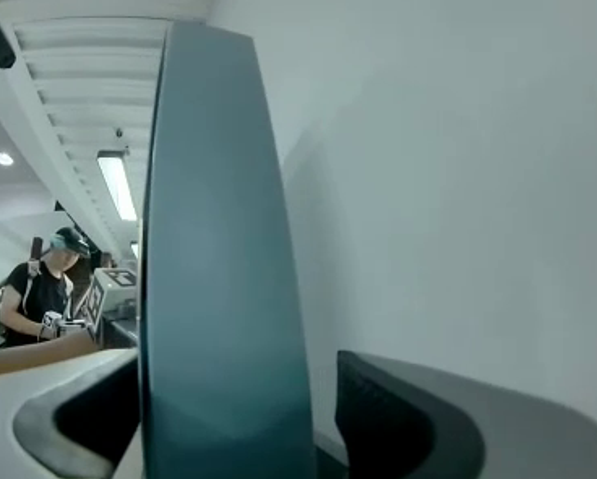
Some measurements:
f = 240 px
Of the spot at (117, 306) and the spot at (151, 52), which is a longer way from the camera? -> spot at (151, 52)
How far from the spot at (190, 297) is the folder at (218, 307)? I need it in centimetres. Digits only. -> 1.2
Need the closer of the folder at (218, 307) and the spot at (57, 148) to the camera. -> folder at (218, 307)
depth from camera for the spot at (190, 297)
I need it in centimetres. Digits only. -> 8.8
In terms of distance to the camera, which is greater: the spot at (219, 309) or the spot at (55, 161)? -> spot at (55, 161)
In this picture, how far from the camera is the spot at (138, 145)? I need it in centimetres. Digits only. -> 178.0
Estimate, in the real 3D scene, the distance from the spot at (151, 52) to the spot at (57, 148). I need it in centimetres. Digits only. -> 127.3
